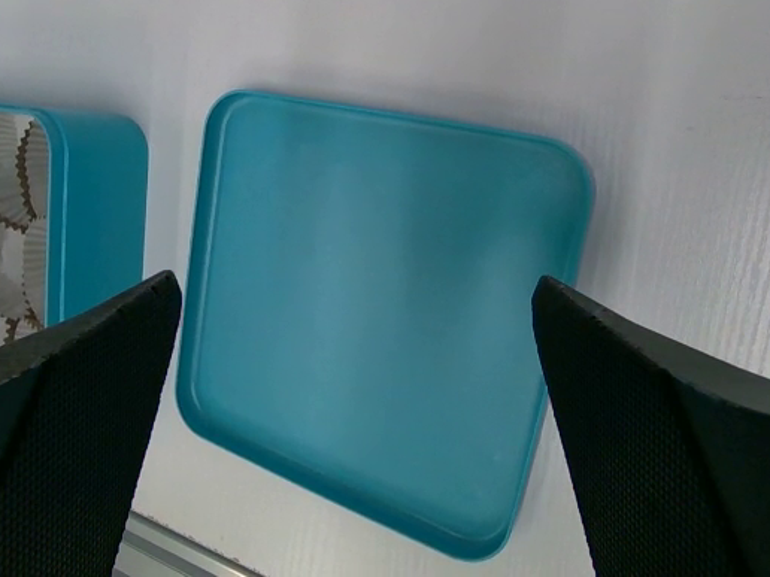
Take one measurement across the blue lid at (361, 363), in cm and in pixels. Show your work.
Physical span ≈ 18.8 cm
Edge pixels: (336, 501), (408, 114)
Span in pixels = sqrt((408 - 336)^2 + (501 - 114)^2) = 394 px
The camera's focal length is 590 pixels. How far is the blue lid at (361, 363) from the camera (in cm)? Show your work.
Depth = focal length * physical span / span in pixels = 590 * 18.8 / 394 = 28.2 cm
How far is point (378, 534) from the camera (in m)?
0.281
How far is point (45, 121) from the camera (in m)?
0.276
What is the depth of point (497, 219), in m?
0.244
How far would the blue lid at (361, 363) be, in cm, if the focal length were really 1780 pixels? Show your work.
Depth = focal length * physical span / span in pixels = 1780 * 18.8 / 394 = 84.9 cm
